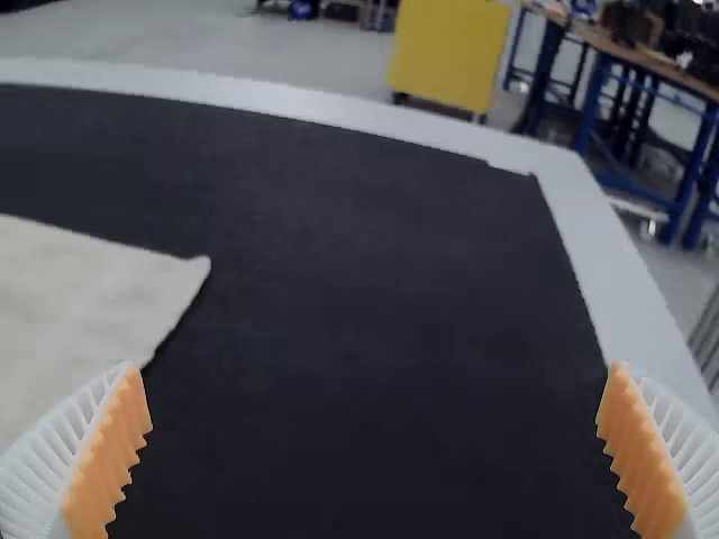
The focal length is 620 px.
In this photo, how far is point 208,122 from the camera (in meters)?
0.81

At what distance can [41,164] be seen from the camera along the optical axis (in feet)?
1.98

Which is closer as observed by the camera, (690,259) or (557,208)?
(557,208)

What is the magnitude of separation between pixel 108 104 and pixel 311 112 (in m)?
0.34

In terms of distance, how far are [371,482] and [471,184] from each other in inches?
20.64

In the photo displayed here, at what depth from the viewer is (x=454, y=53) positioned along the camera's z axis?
3809mm

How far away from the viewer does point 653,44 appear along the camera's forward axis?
2.77m

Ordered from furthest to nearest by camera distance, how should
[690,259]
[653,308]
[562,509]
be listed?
1. [690,259]
2. [653,308]
3. [562,509]

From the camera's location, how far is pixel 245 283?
1.594 ft

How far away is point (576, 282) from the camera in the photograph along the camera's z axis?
622 mm

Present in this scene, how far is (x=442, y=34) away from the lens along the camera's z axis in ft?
12.34

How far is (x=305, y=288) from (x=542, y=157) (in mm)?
673

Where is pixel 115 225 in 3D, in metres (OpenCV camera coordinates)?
(-0.230, -0.053, 0.521)

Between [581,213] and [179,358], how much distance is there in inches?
24.84

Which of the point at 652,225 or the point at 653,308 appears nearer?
the point at 653,308

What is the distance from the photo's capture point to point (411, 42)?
3.86m

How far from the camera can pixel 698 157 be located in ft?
9.66

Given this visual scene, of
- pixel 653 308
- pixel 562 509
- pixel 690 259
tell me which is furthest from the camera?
pixel 690 259

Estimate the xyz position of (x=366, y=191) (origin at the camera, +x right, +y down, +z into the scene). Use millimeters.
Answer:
(-1, -103, 697)

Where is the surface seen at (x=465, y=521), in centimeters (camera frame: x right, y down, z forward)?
(5.6, 13.7, 32.7)

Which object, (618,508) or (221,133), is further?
(221,133)

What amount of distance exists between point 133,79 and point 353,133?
0.46 meters

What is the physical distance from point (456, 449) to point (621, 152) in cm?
448.7
